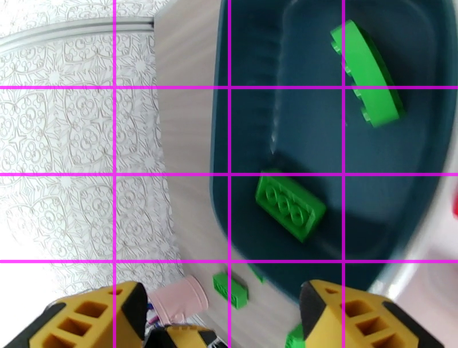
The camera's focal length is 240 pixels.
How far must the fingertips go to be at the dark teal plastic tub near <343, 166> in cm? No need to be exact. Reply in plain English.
The dark teal plastic tub near <343, 166> lies roughly 13 centimeters from the fingertips.
